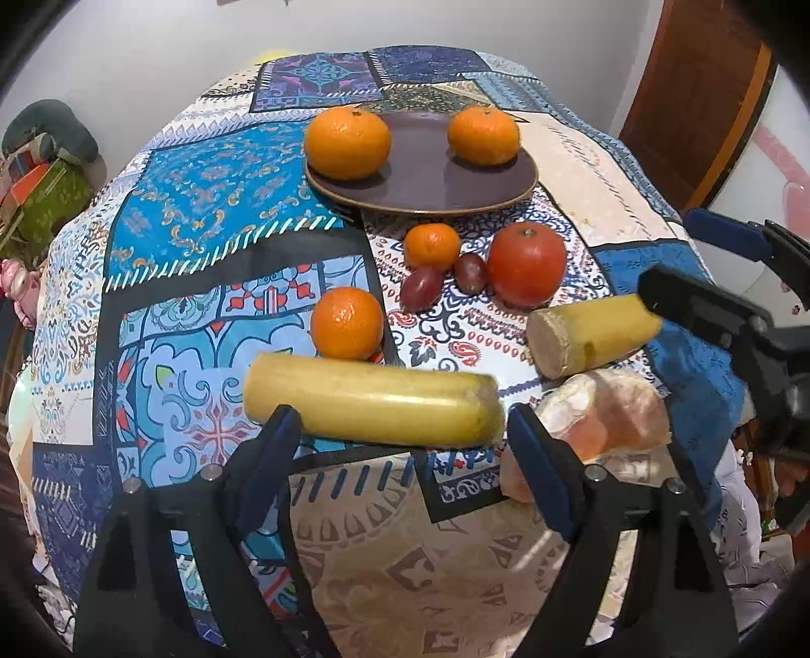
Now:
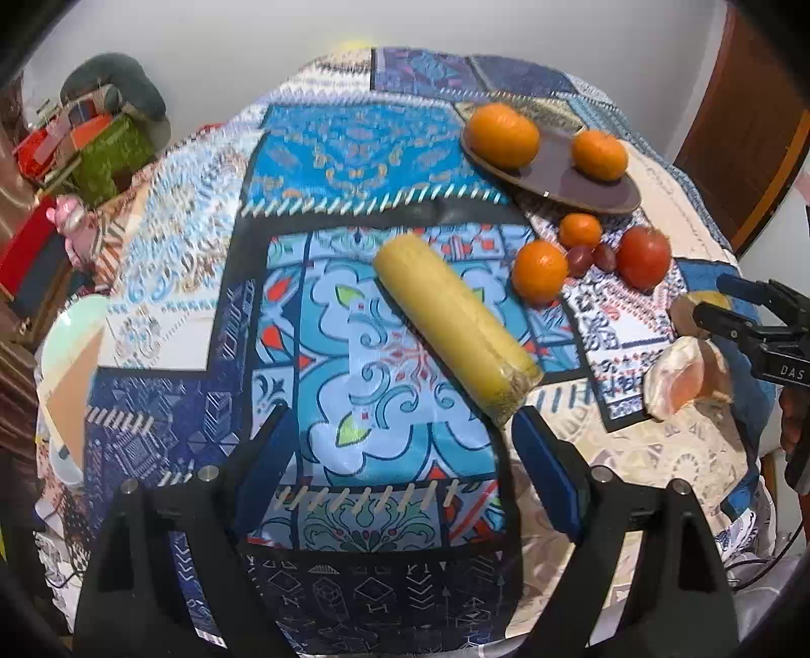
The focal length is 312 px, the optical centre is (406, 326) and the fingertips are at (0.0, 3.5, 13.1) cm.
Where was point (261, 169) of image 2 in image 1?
[118, 241]
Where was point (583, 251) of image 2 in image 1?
[426, 275]
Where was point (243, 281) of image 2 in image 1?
[107, 361]
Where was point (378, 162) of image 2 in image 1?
[219, 206]
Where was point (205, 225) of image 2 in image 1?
[81, 307]
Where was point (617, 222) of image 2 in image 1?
[502, 218]
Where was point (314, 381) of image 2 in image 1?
[149, 461]
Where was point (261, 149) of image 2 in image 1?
[120, 216]
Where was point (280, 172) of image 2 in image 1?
[132, 241]
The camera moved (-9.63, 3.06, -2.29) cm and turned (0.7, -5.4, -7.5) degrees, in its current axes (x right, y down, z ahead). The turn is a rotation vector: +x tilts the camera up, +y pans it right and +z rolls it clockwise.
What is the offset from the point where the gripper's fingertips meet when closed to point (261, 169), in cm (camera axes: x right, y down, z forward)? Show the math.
Same point in image 1: (118, 241)
Lens distortion: too large to triangulate
Estimated depth ≈ 21.8 cm
Right of the camera ≈ -12.2 cm
Down from the camera ≈ -13.2 cm
From the fingertips = (right, down, depth) - fingertips = (-12.2, -13.2, 21.8) - (0.0, 3.5, 13.1) = (-12.2, -16.7, 8.7) cm
Between the fingers? no
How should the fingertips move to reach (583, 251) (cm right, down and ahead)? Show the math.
Same point in image 1: (426, 275)
Lens distortion: too large to triangulate
Estimated depth ≈ 19.1 cm
Right of the camera ≈ 12.5 cm
Down from the camera ≈ -5.3 cm
From the fingertips = (right, down, depth) - fingertips = (12.5, -5.3, 19.1) - (0.0, 3.5, 13.1) = (12.5, -8.8, 6.0) cm
Between the fingers? no
